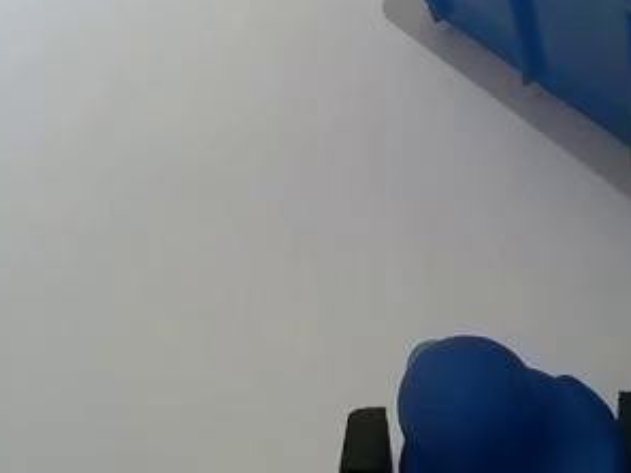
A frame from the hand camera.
### Work out how far the surface at x=455, y=182 is from the camera's viewpoint. Use mm.
Somewhere near 228 mm.

### how far away is the surface at x=312, y=301 from the camera in this shot
Use mm.
216 mm, roughly.

### Please report the distance between the lens and the surface at x=610, y=201. Use mm.
I'd say 208 mm.

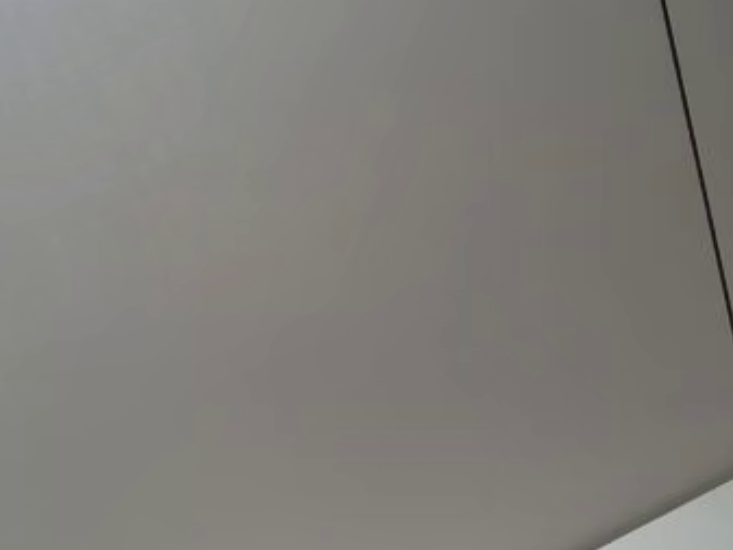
### Work out how far the surface at x=468, y=340 is from the camera's viewpoint. Use mm.
Somewhere near 579 mm.

### how far away is the surface at x=697, y=344 from the camera in this shot
Use mm.
625 mm, roughly.

### Please report the distance between the lens and the surface at x=653, y=118. Use mm.
I'd say 599 mm.

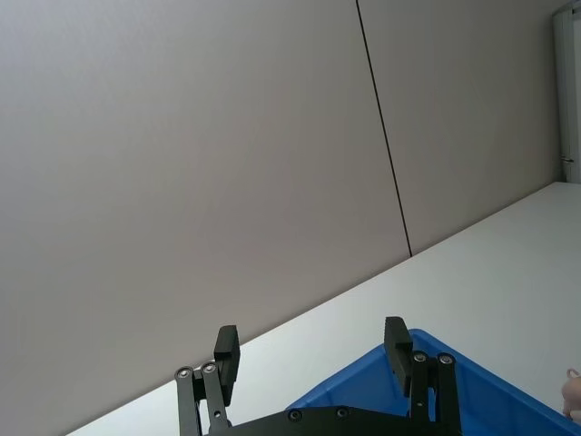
### Work out how far the surface at x=4, y=212 is from the camera's viewpoint. Use mm.
Somewhere near 442 mm.

### how far away is the surface at x=203, y=229 from the camera in this shot
Use mm.
539 mm, roughly.

### Please report the distance between the lens and the surface at x=334, y=307. Use mm.
I'd say 605 mm.

